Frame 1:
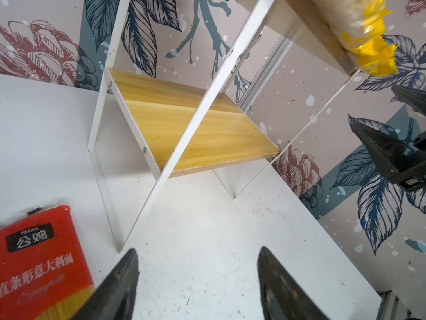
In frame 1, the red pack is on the left.
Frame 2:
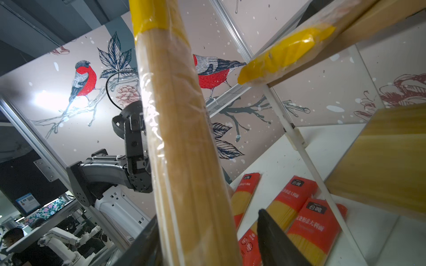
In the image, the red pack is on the right.
